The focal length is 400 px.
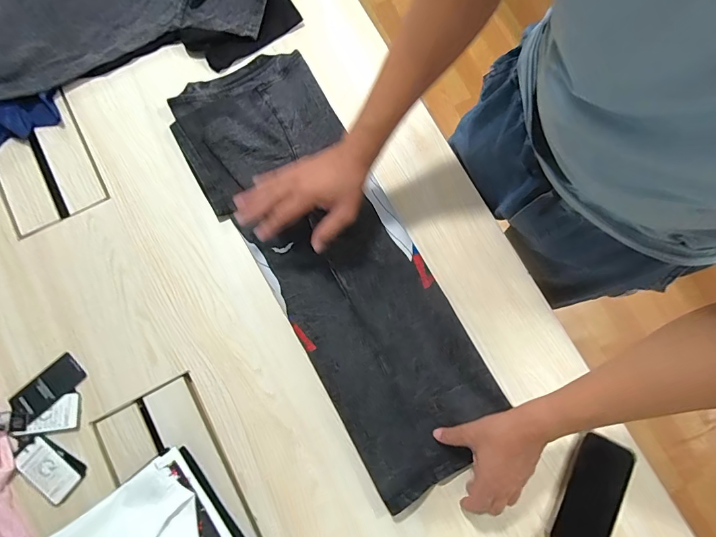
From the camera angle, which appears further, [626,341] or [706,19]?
[626,341]

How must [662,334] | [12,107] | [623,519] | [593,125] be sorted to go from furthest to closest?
1. [12,107]
2. [623,519]
3. [662,334]
4. [593,125]

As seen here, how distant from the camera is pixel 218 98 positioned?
65.9 centimetres

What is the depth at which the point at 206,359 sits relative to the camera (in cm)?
58.6

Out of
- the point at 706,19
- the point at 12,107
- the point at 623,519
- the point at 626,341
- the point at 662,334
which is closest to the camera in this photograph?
the point at 706,19

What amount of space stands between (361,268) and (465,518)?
1.243ft

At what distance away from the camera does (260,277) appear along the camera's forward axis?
0.61 meters

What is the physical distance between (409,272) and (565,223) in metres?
0.22

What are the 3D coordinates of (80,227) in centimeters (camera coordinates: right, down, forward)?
(-43.5, -6.4, 63.0)

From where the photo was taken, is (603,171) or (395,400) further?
(395,400)

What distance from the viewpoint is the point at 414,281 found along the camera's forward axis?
0.60 meters

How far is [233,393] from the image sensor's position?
0.58 meters

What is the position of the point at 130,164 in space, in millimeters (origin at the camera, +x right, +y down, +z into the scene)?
(-371, -169, 653)

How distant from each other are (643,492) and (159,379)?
70.4cm

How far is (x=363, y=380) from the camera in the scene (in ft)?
1.89

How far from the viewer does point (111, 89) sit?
0.67 meters

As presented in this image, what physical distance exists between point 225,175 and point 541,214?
471mm

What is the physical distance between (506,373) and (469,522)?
21.1 centimetres

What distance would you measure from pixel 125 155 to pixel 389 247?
0.46 metres

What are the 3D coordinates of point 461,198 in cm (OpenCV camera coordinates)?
(16.7, -11.3, 64.4)

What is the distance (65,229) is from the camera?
628 millimetres

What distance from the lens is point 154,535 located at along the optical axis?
0.47 metres

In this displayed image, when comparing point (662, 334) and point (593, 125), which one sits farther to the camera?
point (662, 334)
